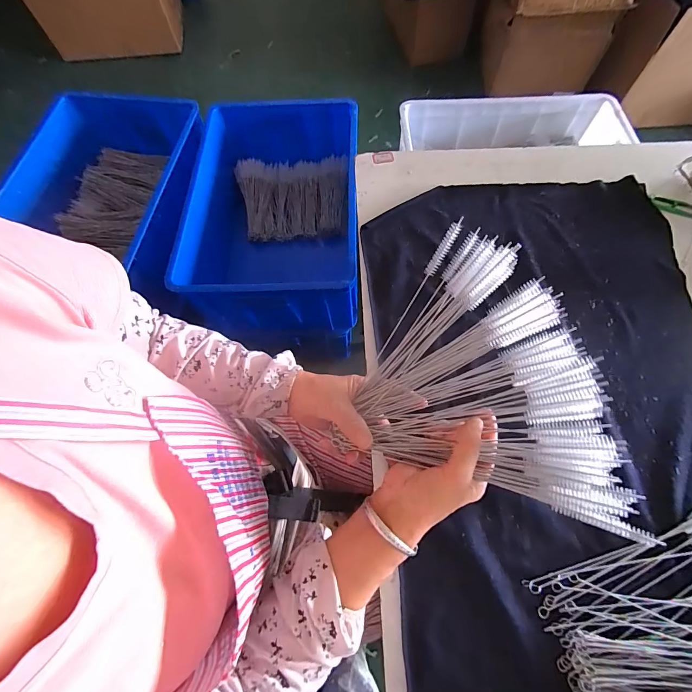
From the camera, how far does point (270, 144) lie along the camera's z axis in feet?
3.457

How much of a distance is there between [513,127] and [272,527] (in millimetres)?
1206

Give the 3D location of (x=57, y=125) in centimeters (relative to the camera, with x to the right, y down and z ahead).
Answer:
(-88.8, -68.3, 107.6)

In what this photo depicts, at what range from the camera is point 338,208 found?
1.049 metres

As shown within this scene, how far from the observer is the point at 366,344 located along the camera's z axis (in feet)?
1.693

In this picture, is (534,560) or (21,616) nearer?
(21,616)

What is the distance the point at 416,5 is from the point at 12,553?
7.067 feet

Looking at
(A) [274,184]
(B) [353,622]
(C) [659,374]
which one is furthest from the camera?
(A) [274,184]

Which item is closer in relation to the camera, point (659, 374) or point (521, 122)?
point (659, 374)

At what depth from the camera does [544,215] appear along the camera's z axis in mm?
542

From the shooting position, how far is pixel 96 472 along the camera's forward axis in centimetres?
20.0

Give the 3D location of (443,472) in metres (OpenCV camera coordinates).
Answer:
(0.085, 0.109, 0.299)

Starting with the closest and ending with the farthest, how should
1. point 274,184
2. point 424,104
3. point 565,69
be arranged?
point 424,104, point 274,184, point 565,69

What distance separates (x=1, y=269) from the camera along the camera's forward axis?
0.618ft

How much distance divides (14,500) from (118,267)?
197 millimetres

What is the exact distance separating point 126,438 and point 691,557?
0.566 m

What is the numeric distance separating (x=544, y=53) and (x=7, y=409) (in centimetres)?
199.9

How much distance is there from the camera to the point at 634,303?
0.483 metres

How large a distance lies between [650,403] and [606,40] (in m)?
1.661

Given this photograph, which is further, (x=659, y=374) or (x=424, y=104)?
(x=424, y=104)

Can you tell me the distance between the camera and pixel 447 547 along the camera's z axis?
1.302ft

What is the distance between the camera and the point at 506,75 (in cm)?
149.8

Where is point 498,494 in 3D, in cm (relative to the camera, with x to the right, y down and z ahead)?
(18.1, 17.5, 40.6)
